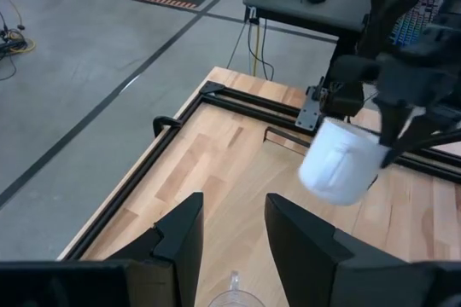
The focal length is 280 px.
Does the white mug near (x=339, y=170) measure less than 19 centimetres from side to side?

Yes

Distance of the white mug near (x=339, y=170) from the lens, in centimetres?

Looks like 33.2 centimetres.

